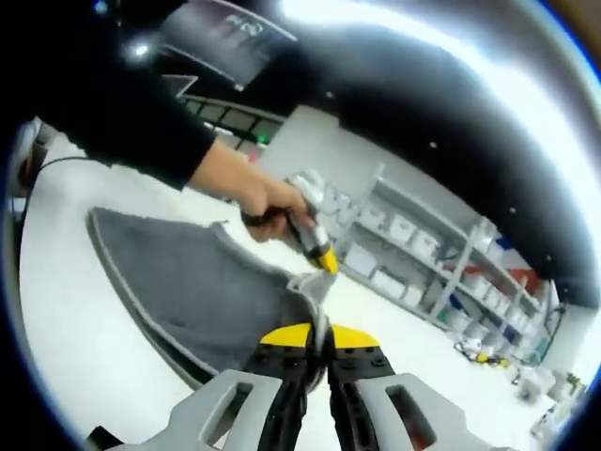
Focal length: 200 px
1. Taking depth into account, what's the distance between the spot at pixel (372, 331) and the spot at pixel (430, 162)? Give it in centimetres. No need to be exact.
297
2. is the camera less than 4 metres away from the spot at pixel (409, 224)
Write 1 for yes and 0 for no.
1
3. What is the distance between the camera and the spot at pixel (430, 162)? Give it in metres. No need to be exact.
2.51
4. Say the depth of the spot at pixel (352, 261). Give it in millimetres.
2390
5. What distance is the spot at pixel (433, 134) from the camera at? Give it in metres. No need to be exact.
2.03
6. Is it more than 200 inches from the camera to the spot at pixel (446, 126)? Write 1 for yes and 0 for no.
0
